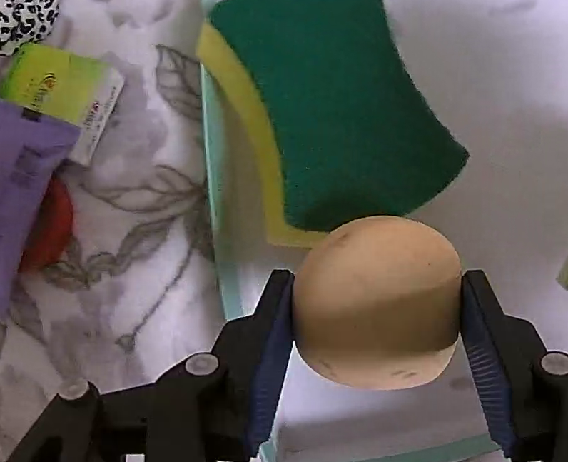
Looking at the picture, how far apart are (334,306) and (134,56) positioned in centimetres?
16.1

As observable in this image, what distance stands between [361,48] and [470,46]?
0.064 metres

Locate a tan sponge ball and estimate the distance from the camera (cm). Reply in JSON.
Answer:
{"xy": [379, 308], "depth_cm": 10.9}

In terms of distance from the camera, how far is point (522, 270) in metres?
0.165

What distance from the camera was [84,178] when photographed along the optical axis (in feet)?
0.638

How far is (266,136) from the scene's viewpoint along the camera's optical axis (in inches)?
6.10

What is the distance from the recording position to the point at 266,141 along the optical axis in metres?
0.155

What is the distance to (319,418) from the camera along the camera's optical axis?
0.171 metres

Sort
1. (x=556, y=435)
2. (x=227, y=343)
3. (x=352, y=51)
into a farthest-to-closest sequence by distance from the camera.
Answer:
(x=352, y=51)
(x=227, y=343)
(x=556, y=435)

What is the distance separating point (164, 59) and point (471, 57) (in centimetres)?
14.6

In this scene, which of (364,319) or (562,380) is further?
(364,319)

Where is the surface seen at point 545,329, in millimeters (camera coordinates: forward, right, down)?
(162, 110, 47)

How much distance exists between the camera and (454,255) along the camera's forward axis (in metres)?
0.108

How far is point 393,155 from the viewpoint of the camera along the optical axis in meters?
0.147

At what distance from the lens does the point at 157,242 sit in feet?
0.614

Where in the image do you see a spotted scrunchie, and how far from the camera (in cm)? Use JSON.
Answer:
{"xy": [12, 5], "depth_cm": 17.9}

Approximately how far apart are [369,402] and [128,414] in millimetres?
116

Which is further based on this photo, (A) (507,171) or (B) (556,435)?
(A) (507,171)

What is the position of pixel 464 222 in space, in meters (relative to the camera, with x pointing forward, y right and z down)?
(0.170, 0.074, -0.002)
